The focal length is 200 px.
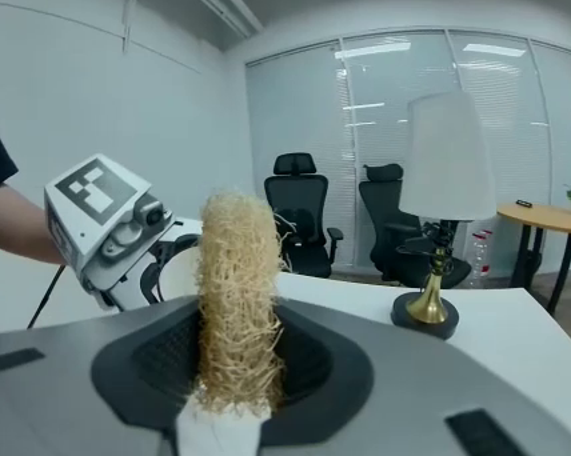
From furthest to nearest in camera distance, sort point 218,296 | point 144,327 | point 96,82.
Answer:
point 96,82 > point 218,296 > point 144,327

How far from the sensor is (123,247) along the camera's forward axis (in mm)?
128

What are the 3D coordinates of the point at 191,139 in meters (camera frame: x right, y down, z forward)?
(-0.840, -0.810, 1.585)

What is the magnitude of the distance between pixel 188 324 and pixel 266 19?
292.4cm

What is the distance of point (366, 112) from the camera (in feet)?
5.71

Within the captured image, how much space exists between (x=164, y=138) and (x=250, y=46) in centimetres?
162.5

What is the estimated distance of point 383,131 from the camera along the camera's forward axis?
5.723 feet

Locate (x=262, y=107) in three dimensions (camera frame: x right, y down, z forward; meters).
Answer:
(-0.217, -1.348, 2.010)

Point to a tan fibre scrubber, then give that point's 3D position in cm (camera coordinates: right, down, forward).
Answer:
(238, 310), at (-2.0, 3.8, 8.9)

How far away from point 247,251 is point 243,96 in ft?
8.12

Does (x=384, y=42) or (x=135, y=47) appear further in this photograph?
(x=384, y=42)

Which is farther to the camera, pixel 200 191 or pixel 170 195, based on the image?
pixel 200 191

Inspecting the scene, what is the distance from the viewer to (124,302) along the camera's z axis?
11.8 centimetres

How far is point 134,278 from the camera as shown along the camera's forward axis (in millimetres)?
131

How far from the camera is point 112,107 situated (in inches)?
34.34

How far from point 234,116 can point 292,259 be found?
1761 millimetres

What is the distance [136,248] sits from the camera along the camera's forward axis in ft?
0.46

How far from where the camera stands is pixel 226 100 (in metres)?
2.00
